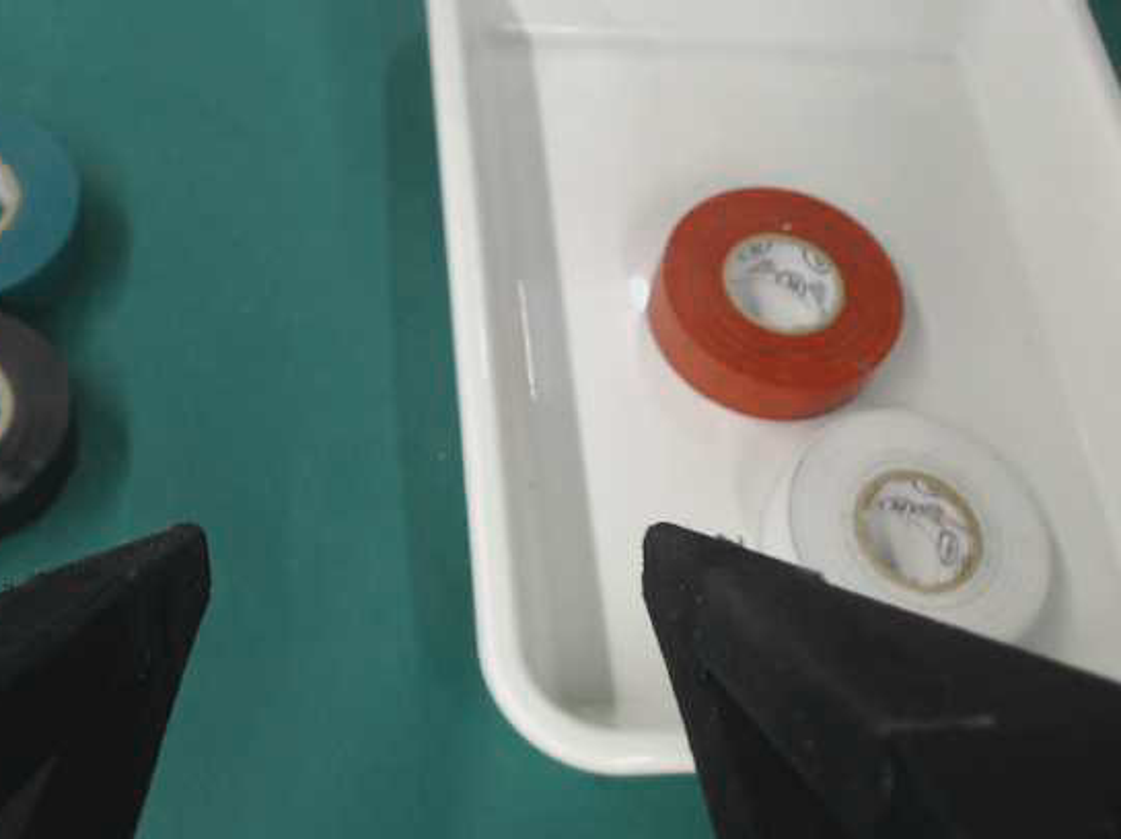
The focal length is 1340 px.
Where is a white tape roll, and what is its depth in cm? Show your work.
Pixel: (908, 513)
Opposite edges: (791, 471), (1051, 558)
Size in the image = sqrt((1051 - 791)**2 + (558 - 471)**2) = 274 px
Real size ~ 7.4 cm
Depth = focal length * real size / size in the image = 1340 * 7.4 / 274 = 36.2 cm
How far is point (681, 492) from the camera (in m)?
0.377
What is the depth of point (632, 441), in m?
0.383
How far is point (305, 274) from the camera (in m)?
0.396
